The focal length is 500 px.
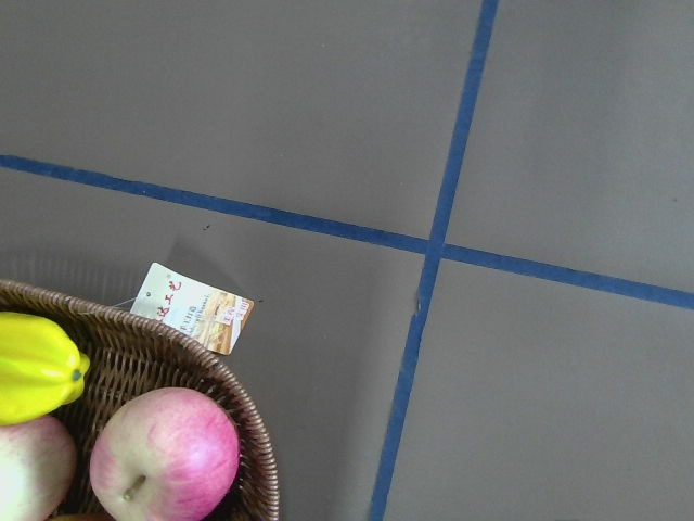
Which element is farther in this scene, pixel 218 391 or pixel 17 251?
pixel 17 251

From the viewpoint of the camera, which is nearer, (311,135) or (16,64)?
(311,135)

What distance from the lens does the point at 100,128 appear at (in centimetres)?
36.7

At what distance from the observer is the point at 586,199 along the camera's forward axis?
32.2cm

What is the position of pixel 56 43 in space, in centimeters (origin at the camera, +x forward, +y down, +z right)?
(37.2, -16.0, -21.7)

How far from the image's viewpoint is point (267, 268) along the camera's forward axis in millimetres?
350

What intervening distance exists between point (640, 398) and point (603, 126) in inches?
6.90

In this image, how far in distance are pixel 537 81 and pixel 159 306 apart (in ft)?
0.940

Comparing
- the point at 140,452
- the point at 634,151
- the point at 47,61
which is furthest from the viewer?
the point at 47,61

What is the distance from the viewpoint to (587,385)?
0.322m

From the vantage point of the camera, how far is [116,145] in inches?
14.38

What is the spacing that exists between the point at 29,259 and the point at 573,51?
0.409 m

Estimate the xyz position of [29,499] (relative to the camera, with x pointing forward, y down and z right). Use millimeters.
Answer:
(303, 146, -193)

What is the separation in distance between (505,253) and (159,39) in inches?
11.28

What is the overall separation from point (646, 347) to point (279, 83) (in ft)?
0.981

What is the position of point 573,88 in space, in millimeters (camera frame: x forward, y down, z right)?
(323, -110, 145)

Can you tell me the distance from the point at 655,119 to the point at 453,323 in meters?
0.182

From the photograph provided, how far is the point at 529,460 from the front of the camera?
1.074 feet

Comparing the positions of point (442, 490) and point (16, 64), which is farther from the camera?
point (16, 64)

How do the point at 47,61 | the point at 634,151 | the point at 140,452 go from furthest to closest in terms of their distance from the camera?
the point at 47,61 → the point at 634,151 → the point at 140,452

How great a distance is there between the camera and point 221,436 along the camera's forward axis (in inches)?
11.55

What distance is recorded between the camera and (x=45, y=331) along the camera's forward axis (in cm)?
31.9

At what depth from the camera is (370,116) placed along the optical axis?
34.1 cm
